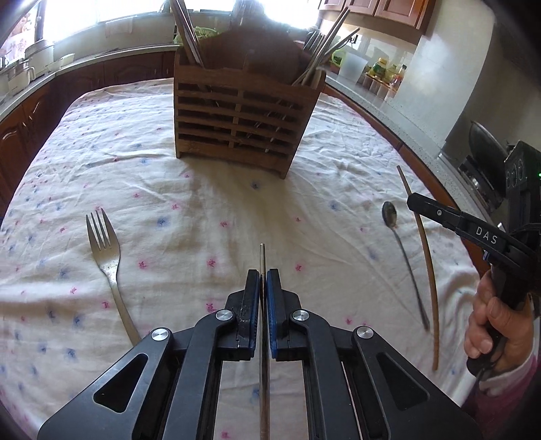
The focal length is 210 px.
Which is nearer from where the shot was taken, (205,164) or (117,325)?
(117,325)

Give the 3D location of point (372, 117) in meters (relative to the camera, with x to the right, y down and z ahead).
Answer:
(0.379, -0.350, 0.565)

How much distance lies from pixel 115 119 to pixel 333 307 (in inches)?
16.84

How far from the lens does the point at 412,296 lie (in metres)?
0.19

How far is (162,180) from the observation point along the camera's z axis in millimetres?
210

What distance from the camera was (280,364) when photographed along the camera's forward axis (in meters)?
0.13

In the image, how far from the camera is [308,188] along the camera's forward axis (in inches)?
10.11

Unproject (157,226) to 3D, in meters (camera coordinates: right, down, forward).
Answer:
(-0.094, 0.004, 0.175)

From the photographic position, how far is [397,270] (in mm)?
208

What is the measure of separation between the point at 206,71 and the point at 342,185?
22.9 cm

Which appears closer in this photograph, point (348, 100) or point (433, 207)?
point (433, 207)

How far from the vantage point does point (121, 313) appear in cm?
12.0

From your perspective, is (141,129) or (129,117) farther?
(129,117)

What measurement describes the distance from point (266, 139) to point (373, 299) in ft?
0.68

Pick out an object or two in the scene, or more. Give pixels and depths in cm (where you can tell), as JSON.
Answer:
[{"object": "thin grey metal chopstick", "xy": [263, 260]}, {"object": "steel fork", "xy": [103, 243], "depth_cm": 14.8}, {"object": "slatted wooden utensil holder", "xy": [236, 115], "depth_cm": 19.8}, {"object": "white flower-printed tablecloth", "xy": [169, 203], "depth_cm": 19.4}]

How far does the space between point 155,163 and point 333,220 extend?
22.2 cm

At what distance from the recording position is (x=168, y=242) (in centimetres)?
16.9

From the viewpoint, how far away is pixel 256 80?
0.17 m
